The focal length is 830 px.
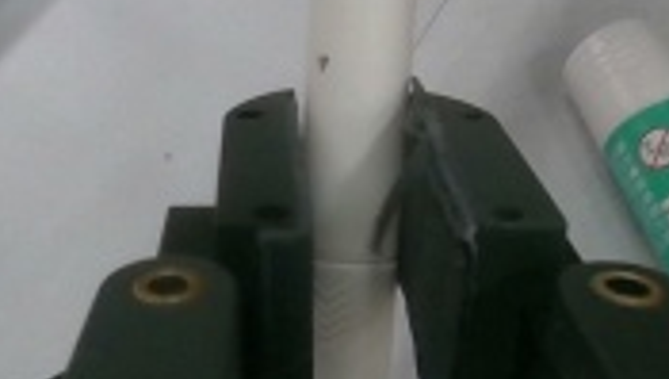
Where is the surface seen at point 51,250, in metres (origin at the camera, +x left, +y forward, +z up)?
(0.064, 0.184, -0.014)

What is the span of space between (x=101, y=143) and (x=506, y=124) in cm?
10.2

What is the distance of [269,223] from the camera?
8.6 centimetres

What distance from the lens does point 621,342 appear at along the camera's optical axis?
0.072m

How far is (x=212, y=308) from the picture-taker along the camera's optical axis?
2.97 inches

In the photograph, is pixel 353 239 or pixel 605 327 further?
pixel 353 239

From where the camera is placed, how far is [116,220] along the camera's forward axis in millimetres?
189

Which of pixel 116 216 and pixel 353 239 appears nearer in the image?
pixel 353 239

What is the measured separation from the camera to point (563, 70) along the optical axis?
0.228 meters

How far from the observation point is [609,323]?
0.245 ft

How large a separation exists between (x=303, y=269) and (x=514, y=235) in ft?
0.070

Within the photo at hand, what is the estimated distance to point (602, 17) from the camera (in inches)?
9.48

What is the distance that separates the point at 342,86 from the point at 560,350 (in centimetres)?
4.9

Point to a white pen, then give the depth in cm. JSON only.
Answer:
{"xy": [357, 17], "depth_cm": 11.0}

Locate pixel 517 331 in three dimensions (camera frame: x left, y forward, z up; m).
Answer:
(-0.019, 0.087, -0.015)

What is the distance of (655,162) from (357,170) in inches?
3.95

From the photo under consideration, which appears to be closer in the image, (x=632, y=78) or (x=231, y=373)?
(x=231, y=373)

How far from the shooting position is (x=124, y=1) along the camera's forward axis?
0.755ft
